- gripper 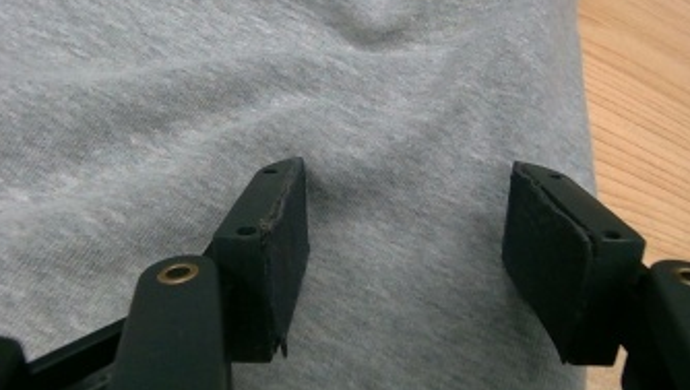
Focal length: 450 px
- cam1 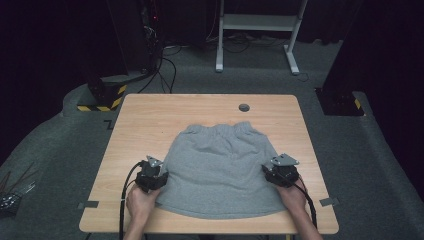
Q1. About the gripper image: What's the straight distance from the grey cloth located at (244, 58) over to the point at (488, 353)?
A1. 93 millimeters

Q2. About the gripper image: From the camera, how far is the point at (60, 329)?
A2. 87 millimeters

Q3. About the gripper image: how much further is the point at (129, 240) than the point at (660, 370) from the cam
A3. 29 millimeters

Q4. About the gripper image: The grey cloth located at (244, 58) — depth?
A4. 118 millimeters

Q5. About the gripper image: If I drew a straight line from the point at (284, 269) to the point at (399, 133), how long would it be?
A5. 49 millimeters

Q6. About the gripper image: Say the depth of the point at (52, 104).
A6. 101 millimeters

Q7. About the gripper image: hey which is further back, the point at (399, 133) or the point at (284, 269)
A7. The point at (399, 133)

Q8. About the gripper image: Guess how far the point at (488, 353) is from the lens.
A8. 94 millimeters

